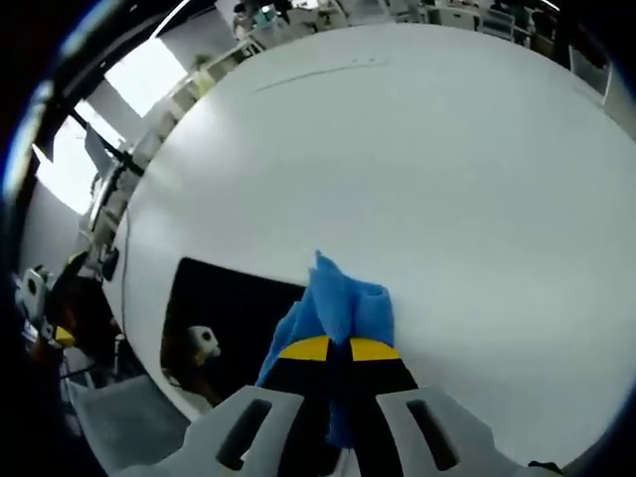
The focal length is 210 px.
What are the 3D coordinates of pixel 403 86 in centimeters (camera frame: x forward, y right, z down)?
(21.8, 10.6, -21.8)

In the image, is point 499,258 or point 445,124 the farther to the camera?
point 445,124

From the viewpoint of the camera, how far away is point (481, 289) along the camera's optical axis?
11.4 cm

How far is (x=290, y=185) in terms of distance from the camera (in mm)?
199

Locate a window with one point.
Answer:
[149, 75]

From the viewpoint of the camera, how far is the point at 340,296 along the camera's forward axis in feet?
0.368

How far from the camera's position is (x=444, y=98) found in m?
0.190

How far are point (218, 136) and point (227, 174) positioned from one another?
0.144m

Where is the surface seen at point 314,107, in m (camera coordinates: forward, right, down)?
(0.248, -0.019, -0.189)

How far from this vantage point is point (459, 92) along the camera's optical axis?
18.8cm

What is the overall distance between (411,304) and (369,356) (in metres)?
0.058

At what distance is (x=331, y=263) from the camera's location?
0.129 metres

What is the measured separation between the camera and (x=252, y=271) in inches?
6.83

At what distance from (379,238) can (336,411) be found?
0.120 metres

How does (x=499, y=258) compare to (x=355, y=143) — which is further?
(x=355, y=143)

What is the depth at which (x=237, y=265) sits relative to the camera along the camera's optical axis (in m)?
0.182

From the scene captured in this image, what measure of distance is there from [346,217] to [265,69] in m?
0.602

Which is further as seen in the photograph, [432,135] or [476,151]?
[432,135]
